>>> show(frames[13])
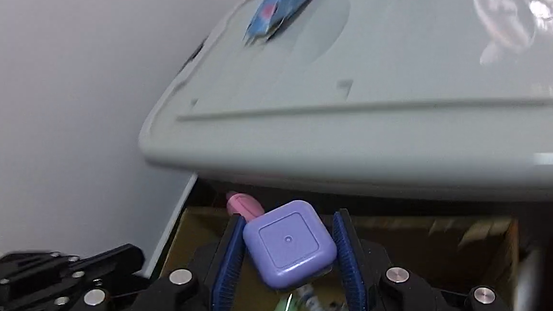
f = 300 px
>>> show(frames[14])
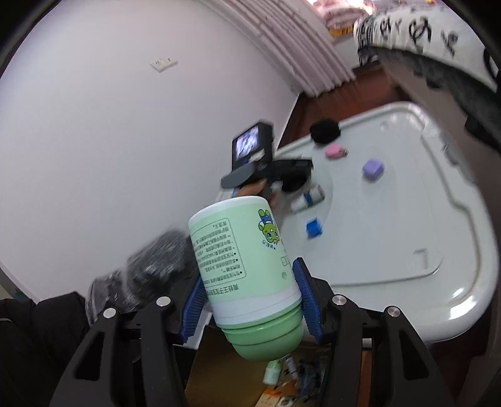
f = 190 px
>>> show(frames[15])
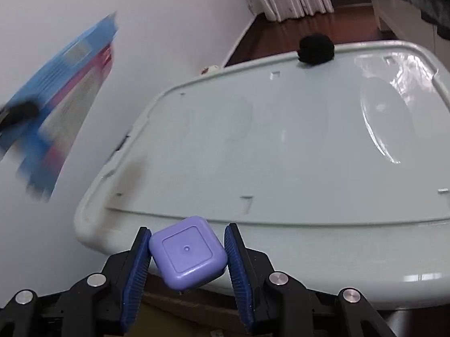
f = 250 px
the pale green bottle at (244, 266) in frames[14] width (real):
4 centimetres
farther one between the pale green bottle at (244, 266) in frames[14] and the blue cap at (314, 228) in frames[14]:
the blue cap
